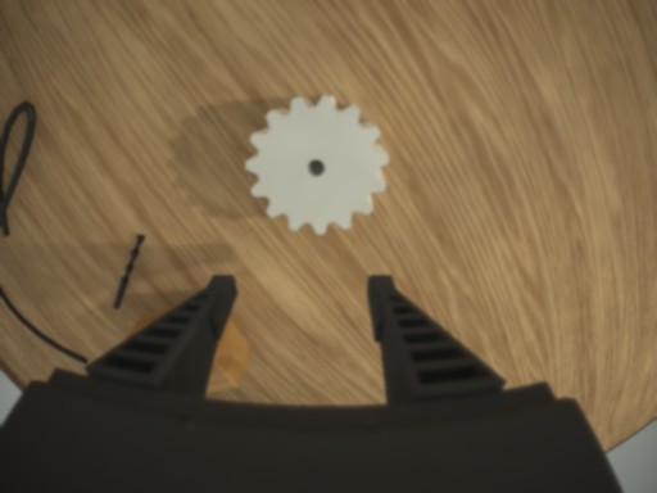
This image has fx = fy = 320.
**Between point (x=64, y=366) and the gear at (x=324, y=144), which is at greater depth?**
point (x=64, y=366)

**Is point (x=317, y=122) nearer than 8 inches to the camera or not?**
Yes.

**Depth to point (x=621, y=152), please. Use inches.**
4.3

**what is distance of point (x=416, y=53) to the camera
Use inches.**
4.1

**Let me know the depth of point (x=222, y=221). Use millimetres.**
141

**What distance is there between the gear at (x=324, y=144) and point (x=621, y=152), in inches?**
6.1

